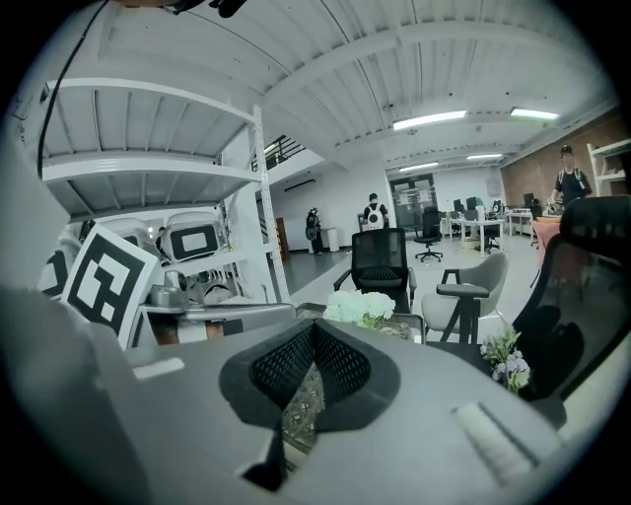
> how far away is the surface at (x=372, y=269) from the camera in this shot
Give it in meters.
1.253m.
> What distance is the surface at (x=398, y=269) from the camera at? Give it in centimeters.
112.5cm.
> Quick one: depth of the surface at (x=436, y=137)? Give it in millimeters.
2537mm.
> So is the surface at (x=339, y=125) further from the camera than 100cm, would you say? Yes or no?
Yes.
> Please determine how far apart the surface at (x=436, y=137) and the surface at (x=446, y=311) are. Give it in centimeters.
413.2cm.
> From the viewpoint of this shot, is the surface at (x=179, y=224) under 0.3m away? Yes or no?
No.
